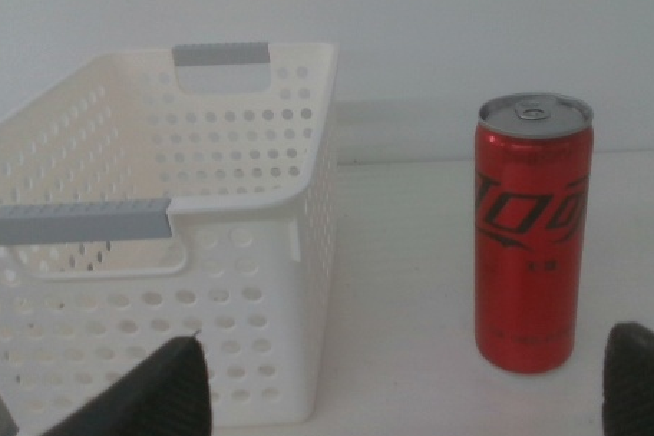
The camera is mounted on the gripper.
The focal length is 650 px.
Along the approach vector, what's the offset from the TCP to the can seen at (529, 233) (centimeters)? 18.6
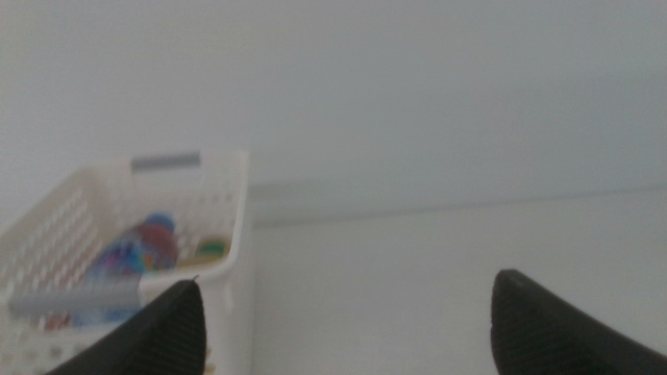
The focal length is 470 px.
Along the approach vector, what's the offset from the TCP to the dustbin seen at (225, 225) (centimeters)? 39.3
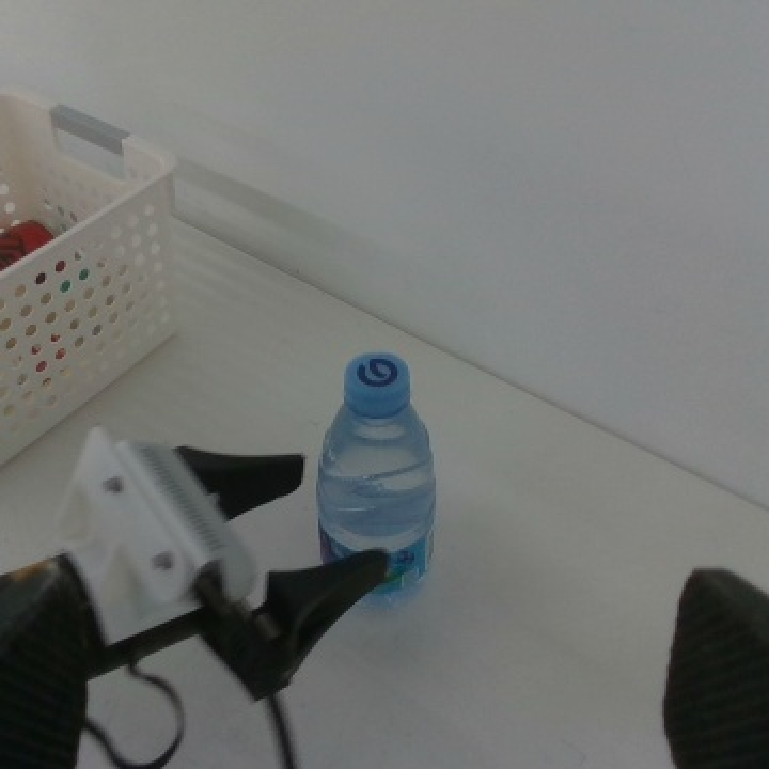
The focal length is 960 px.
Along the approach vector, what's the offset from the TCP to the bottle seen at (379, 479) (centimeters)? 32.4
